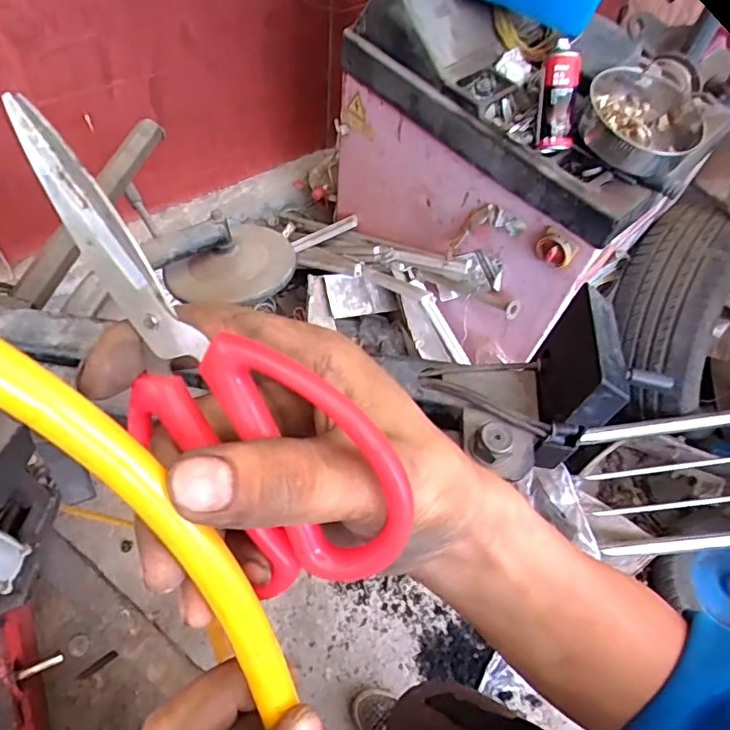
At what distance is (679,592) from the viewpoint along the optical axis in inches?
50.18

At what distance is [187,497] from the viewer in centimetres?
14.1

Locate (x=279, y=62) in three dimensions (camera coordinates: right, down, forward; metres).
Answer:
(-0.252, -0.896, 1.615)

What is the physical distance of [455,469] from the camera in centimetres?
19.1

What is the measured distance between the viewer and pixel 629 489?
1.49 metres

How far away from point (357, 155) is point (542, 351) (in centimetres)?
104.3

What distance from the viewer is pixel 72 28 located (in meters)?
1.27

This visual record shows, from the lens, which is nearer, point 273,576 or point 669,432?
point 273,576

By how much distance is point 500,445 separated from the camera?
0.47 meters

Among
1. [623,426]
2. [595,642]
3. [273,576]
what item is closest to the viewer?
[273,576]

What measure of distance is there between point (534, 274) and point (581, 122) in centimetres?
31.6

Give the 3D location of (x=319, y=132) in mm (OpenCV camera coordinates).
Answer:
(-161, -818, 1914)

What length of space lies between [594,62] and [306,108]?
100.1cm

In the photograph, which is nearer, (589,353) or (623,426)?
(589,353)

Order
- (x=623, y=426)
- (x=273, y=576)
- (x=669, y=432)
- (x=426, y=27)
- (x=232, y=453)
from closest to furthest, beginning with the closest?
(x=232, y=453) → (x=273, y=576) → (x=426, y=27) → (x=669, y=432) → (x=623, y=426)

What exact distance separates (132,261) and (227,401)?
4.7cm

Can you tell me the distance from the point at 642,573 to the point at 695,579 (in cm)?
11.1

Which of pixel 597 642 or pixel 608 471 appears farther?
pixel 608 471

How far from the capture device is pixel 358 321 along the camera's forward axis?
1.71 metres

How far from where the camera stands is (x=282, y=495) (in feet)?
0.47

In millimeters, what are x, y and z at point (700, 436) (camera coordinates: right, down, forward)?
(865, 184, 1404)

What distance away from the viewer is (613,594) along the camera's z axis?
278 mm

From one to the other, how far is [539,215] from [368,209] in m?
0.56
